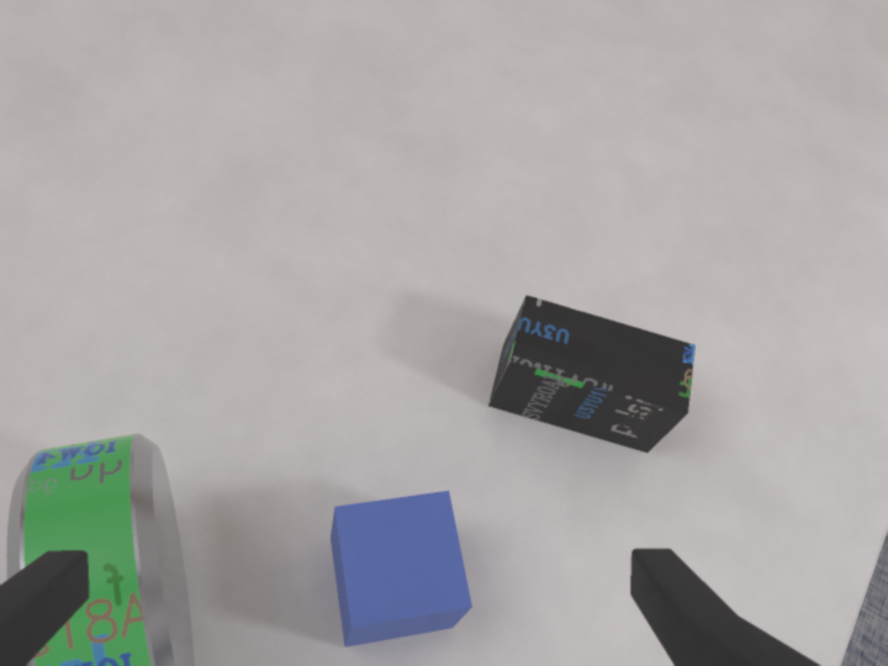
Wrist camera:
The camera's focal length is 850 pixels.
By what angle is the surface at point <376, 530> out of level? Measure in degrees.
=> 0 deg
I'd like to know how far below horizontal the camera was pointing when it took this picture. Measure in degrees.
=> 60 deg
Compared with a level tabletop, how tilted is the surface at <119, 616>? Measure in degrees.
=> 21 deg
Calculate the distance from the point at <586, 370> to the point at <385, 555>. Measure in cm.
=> 9.7 cm
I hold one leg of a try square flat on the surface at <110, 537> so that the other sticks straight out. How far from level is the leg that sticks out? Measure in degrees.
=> 89 deg
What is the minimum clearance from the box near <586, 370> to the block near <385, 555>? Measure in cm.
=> 5.2 cm
